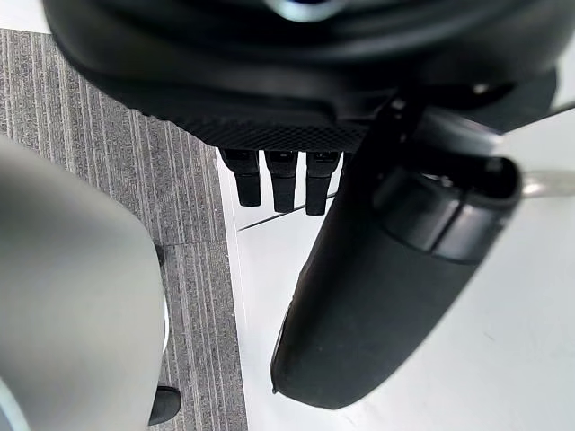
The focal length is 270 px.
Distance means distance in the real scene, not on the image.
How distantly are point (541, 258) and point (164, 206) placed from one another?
2.096 ft

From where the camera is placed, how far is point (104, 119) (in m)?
0.562

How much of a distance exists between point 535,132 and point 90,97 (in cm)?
73.1

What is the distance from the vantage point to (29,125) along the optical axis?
0.504 metres

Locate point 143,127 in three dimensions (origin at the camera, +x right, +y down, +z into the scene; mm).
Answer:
(-350, -224, 594)

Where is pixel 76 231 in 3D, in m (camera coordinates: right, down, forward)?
(-0.096, 0.001, 0.114)

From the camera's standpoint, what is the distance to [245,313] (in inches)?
21.65

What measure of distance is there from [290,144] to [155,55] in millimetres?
42

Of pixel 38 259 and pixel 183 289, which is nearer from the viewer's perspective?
pixel 38 259

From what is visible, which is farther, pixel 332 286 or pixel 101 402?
pixel 101 402

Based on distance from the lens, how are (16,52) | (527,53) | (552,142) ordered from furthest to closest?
(16,52)
(552,142)
(527,53)

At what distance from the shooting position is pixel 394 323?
0.062 meters

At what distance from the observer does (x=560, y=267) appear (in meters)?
0.112

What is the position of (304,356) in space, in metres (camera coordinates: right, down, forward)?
(0.001, 0.036, 0.075)

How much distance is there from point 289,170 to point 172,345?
607 millimetres

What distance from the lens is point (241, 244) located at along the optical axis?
543 millimetres

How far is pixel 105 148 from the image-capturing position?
0.559 meters

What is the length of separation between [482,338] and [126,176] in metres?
0.659

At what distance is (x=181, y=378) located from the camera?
0.588 metres

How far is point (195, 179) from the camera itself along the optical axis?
637 millimetres

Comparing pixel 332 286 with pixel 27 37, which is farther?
pixel 27 37

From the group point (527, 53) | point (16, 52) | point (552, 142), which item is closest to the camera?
point (527, 53)
